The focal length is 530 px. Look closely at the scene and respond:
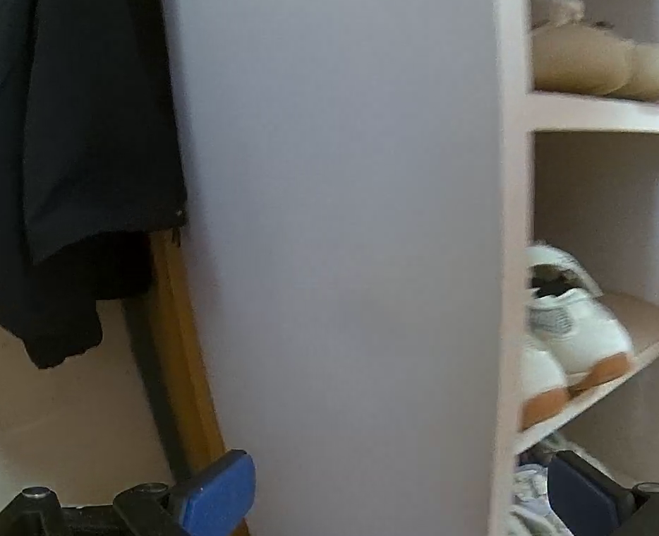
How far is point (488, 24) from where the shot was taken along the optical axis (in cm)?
15.5

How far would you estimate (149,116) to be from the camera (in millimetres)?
467

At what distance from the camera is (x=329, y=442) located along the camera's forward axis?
0.35 meters

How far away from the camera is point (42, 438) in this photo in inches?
30.50

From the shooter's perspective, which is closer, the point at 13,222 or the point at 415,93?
the point at 415,93

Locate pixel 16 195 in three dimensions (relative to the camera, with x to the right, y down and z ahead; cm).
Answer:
(-27.2, -6.9, 39.7)

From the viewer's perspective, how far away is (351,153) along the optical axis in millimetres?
244

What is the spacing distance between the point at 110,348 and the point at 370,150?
724 millimetres

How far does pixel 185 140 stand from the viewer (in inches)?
19.44

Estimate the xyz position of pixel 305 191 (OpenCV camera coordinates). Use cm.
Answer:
(-1.4, -4.3, 29.4)

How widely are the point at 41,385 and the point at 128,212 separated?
49.4 centimetres

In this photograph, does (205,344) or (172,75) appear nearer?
(172,75)

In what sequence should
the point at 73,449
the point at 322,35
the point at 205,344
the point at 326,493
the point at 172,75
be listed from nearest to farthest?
the point at 322,35
the point at 326,493
the point at 172,75
the point at 205,344
the point at 73,449

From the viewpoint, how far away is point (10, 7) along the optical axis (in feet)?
1.16

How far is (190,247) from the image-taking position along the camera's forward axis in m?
0.56

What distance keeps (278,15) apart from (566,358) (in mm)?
254

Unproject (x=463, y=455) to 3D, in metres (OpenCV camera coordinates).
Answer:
(0.058, 0.082, 0.218)

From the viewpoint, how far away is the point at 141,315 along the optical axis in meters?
0.83

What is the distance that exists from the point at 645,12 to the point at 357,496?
43.5 centimetres

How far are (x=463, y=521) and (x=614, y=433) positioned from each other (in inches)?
12.37

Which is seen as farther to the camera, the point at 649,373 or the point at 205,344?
the point at 205,344

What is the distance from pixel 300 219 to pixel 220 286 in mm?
208

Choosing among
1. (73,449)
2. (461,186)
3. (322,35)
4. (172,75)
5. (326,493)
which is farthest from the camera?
(73,449)
